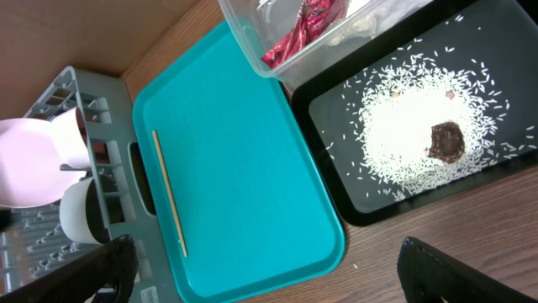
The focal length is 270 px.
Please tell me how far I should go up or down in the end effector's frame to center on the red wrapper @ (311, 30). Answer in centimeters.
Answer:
Go 7 centimeters up.
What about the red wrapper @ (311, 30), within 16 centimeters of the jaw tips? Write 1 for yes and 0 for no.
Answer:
0
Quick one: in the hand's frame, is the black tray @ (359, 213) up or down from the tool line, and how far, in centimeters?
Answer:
The gripper should go 14 centimeters down.
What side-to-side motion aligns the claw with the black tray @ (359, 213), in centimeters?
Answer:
11 centimeters right, more or less.
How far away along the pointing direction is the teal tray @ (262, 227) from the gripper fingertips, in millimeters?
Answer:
Around 246 millimeters to go.
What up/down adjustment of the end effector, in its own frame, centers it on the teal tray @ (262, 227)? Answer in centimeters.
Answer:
Move 20 centimeters down.
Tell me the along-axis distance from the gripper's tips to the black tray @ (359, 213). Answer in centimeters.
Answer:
20 centimeters or so.
